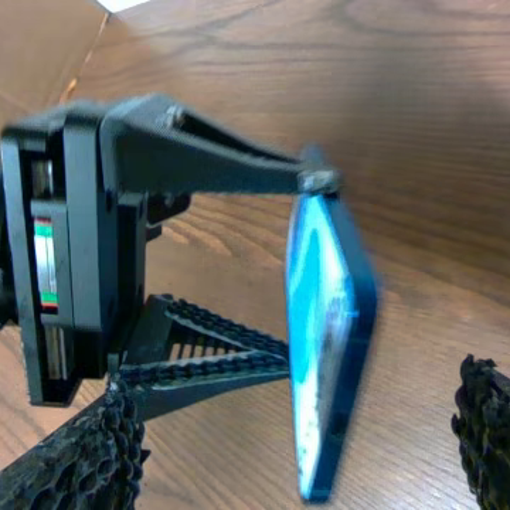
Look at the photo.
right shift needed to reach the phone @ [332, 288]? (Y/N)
Y
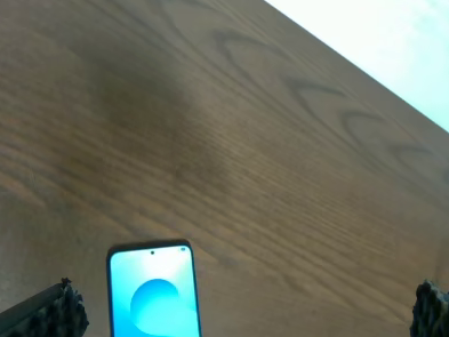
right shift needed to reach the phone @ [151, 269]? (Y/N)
N
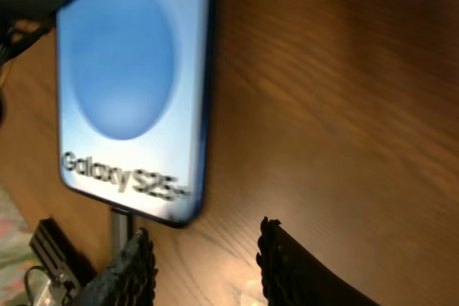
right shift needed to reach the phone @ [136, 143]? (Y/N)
N
